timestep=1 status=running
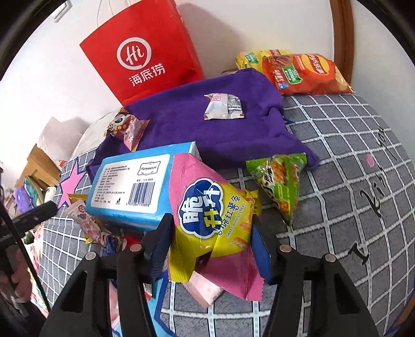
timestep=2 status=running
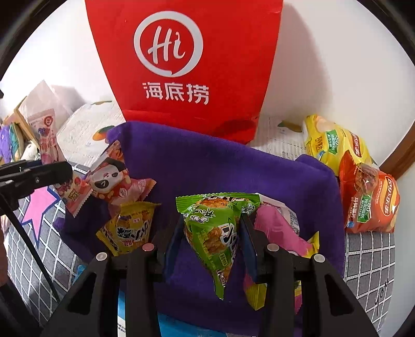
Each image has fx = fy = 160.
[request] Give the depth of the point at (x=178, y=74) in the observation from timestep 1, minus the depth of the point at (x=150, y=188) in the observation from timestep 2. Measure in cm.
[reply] 11 cm
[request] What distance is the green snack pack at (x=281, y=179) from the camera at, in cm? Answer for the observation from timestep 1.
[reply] about 12 cm
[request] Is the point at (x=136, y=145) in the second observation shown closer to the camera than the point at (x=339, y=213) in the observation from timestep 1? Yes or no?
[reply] no
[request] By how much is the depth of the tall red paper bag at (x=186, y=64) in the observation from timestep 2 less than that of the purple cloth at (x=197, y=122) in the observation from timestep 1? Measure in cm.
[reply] 12 cm
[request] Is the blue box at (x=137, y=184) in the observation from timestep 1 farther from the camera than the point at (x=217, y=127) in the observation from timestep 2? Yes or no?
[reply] no
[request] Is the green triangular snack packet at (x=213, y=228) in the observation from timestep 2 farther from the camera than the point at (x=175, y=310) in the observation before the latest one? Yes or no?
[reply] no
